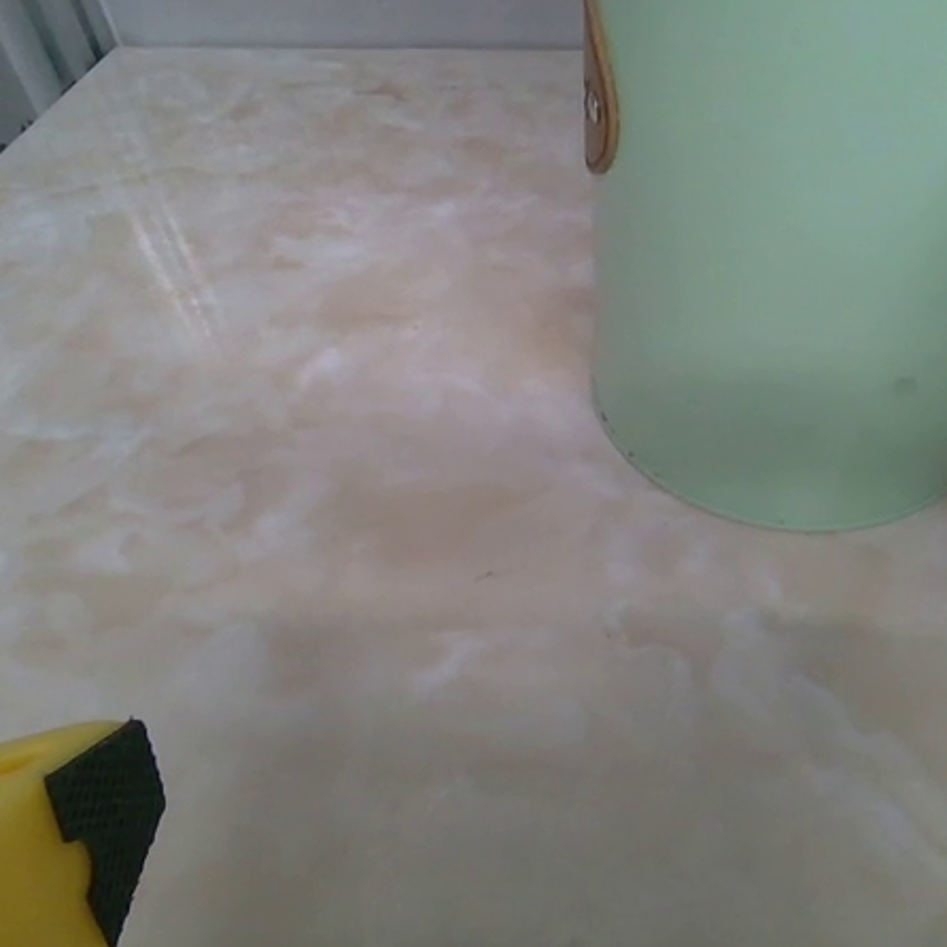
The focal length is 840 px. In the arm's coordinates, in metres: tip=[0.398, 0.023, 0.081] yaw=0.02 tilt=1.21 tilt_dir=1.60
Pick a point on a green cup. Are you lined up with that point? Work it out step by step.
Green cup: pixel (856, 149)
Spot straight below the gripper: (565, 934)
Gap right in the picture ≈ 0.045 m
Gap up in the picture ≈ 0.083 m
Picture right, in the arm's axes = (cos(yaw), sin(yaw)) = (cos(0.02), sin(0.02)) = (1.000, 0.020)
Picture up, in the arm's axes = (-sin(yaw), cos(yaw)) = (-0.020, 1.000)
Move = gap right · picture right + gap up · picture up = 0.045 · (1.000, 0.020) + 0.083 · (-0.020, 1.000) = (0.043, 0.084) m
Goal = tip + move = (0.398, 0.023) + (0.043, 0.084) = (0.441, 0.107) m
Length of the move = √(0.043² + 0.084²) = 0.094 m
Lined up (within 0.02 m)? 0.094 ≥ 0.02, so no
